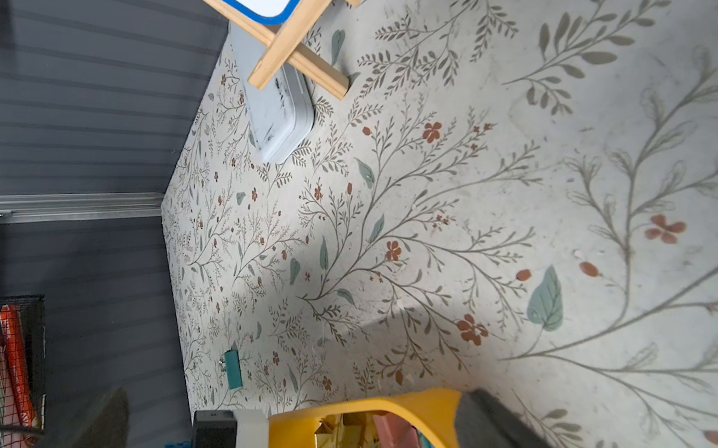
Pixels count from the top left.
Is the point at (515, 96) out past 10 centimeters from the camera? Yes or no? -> yes
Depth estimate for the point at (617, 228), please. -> 19.3 centimeters
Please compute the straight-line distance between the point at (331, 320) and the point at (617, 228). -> 24.0 centimeters
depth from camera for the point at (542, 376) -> 22.2 centimeters
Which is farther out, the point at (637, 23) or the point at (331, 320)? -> the point at (331, 320)
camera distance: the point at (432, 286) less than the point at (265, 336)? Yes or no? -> yes
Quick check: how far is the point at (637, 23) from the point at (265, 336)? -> 44.0 centimeters
